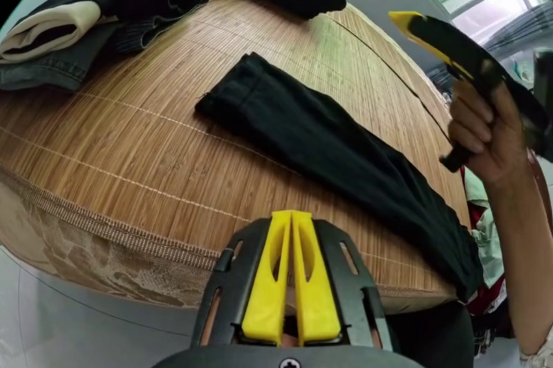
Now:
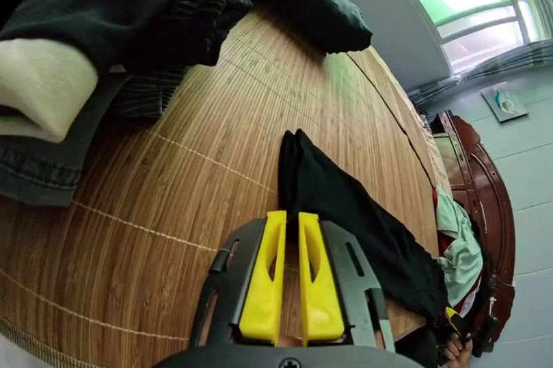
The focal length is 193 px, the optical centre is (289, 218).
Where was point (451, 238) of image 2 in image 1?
[483, 208]
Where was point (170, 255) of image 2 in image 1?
[130, 120]
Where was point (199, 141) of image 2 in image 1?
[162, 73]
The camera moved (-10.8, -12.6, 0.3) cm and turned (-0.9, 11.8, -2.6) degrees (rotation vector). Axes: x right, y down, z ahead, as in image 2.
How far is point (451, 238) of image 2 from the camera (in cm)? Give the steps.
Match in image 1: (483, 208)
Lens distortion: too large to triangulate
Estimated depth ≈ 84.0 cm
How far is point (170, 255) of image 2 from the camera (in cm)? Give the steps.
Match in image 1: (130, 120)
Lens distortion: too large to triangulate
Estimated depth ≈ 9.7 cm
